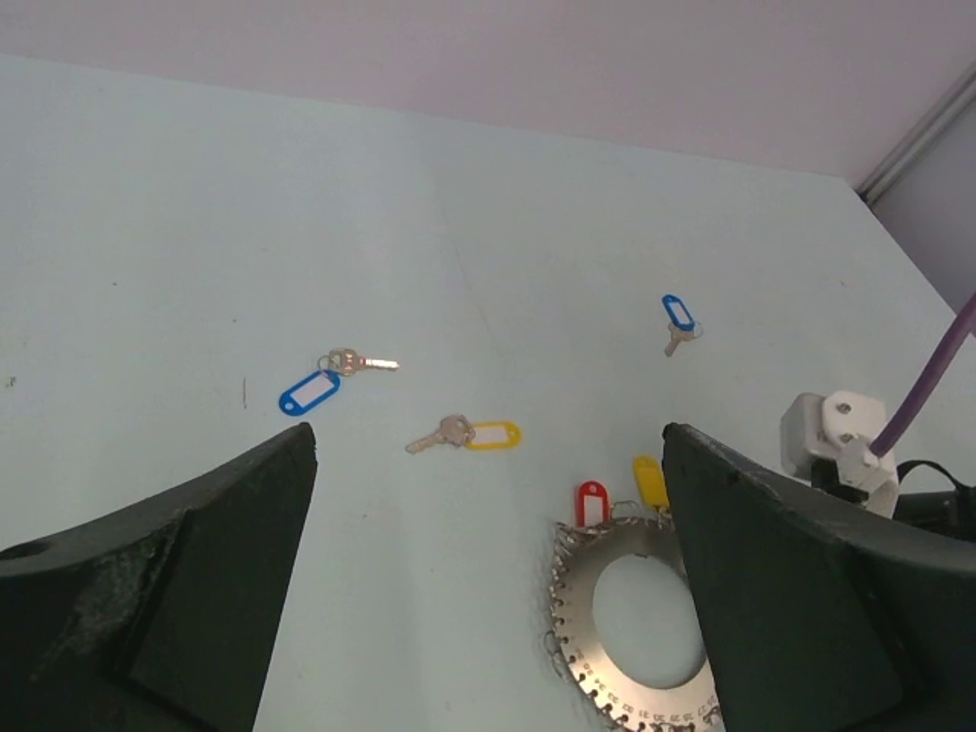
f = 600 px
**Where would the yellow-tagged key @ (648,473) land, top or bottom, once the image is given a quarter-turn clockwise?**
bottom

**From the camera's view, does putting your hand on the right side of the yellow-tagged key @ (648,473) and pushing move the yellow-tagged key @ (648,473) toward the blue-tagged key @ (313,389)?**
yes

**Which sits closer to the frame's right border: the yellow tag @ (493,435) or the blue-tagged key @ (313,389)?**
the yellow tag

